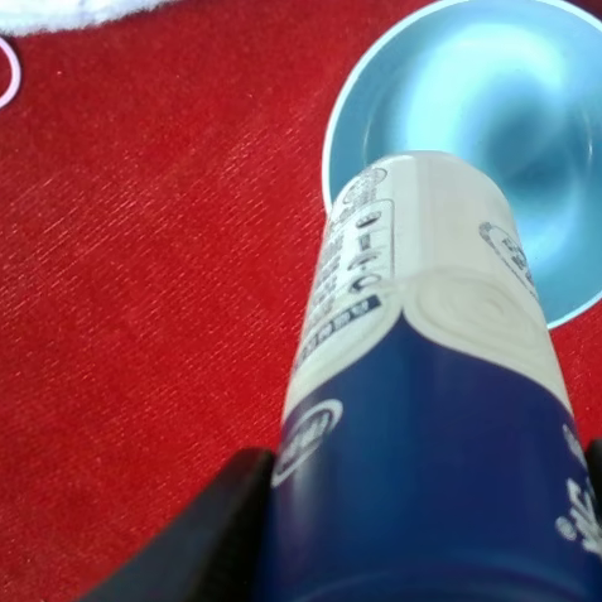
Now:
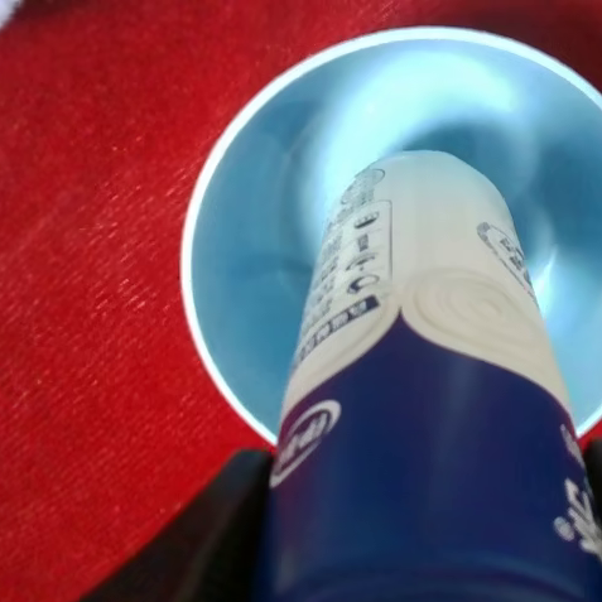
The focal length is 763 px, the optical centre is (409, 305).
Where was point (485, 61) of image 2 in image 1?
[533, 29]
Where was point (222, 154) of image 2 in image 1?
[357, 77]
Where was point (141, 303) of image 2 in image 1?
[260, 219]
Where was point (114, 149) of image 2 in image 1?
[250, 96]
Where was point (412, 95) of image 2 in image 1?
[475, 58]
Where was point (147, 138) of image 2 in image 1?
[275, 88]
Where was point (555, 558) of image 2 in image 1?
on the gripper
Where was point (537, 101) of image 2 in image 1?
[569, 60]
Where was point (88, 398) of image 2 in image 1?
[212, 297]
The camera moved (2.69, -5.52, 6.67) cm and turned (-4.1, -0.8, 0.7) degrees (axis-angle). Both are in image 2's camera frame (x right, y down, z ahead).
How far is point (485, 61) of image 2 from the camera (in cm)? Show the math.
Match in image 1: (533, 29)
Lens distortion: small
Corrected for the turn = (533, 29) rotated by (4.1, 0.8, -0.7) degrees = (544, -37)
Parallax in y = -37 - 61 = -98 px
Pixels from centre = -37 - 305 = -342 px
Depth = (focal length · move down - pixels from centre · move ahead) / parallax = (763 · (-5.52) - (-342) · 6.67) / (-98) = (-4211.76 - (-2281.14)) / (-98) = -1930.62 / (-98) = 19.7 cm
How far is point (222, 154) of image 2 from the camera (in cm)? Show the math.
Match in image 1: (357, 77)
Lens distortion: small
Corrected for the turn = (357, 77) rotated by (4.1, 0.8, -0.7) degrees = (363, 17)
Parallax in x = 363 - 222 = 141 px
Pixels from centre = 363 - 409 = -46 px
Depth = (focal length · move right - pixels from centre · move ahead) / parallax = (763 · 2.69 - (-46) · 6.67) / 141 = (2052.47 - (-306.82)) / 141 = 2359.29 / 141 = 16.7 cm
